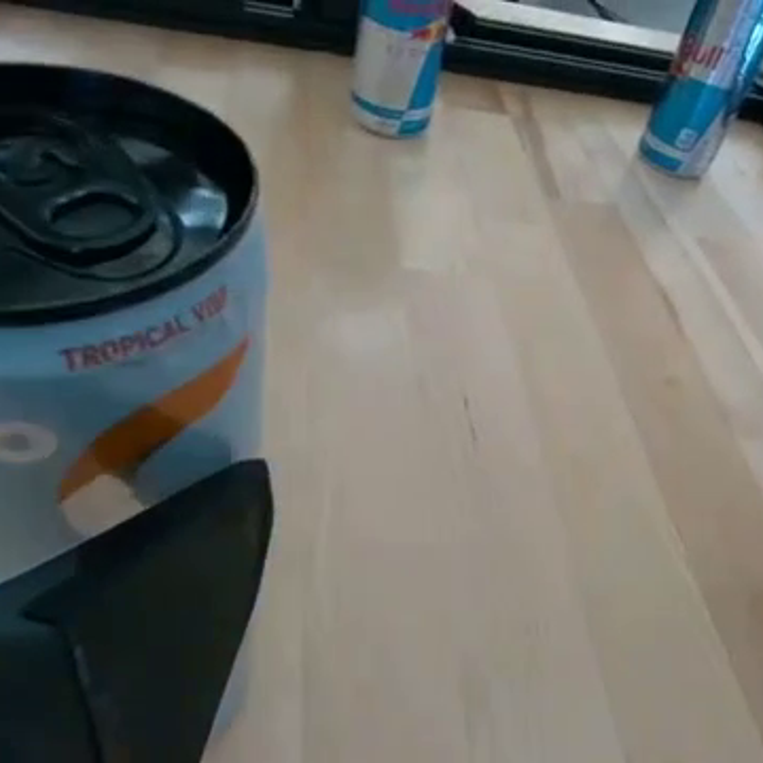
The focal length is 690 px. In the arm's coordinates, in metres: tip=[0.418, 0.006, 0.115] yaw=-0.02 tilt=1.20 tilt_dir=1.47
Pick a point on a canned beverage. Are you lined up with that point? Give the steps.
Canned beverage: at (20, 268)
Going straight down, the gripper lands at: (400, 760)
Gap right in the image ~ -0.068 m
Gap up in the image ~ 0.000 m
Image right, in the arm's axes = (cos(yaw), sin(yaw)) = (cos(-0.02), sin(-0.02)) = (1.000, -0.020)
Image up, in the arm's axes = (-sin(yaw), cos(yaw)) = (0.020, 1.000)
Move = gap right * image right + gap up * image up = -0.068 * (1.000, -0.020) + 0.000 * (0.020, 1.000) = (-0.068, 0.001) m
New position = tip + move = (0.418, 0.006) + (-0.068, 0.001) = (0.350, 0.007) m
Distance to move = sqrt((-0.068)**2 + 0.001**2) = 0.068 m
Lined up (within 0.02 m)? 0.068 >= 0.02, so no
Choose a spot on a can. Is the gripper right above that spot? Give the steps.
Can: at (388, 85)
Going straight down, the gripper lands at: (400, 760)
Gap right in the image ~ -0.034 m
Gap up in the image ~ 0.348 m
Image right, in the arm's axes = (cos(yaw), sin(yaw)) = (cos(-0.02), sin(-0.02)) = (1.000, -0.020)
Image up, in the arm's axes = (-sin(yaw), cos(yaw)) = (0.020, 1.000)
Move = gap right * image right + gap up * image up = -0.034 * (1.000, -0.020) + 0.348 * (0.020, 1.000) = (-0.027, 0.349) m
New position = tip + move = (0.418, 0.006) + (-0.027, 0.349) = (0.391, 0.355) m
Distance to move = sqrt((-0.027)**2 + 0.349**2) = 0.350 m
Lined up (within 0.02 m)? 0.350 >= 0.02, so no
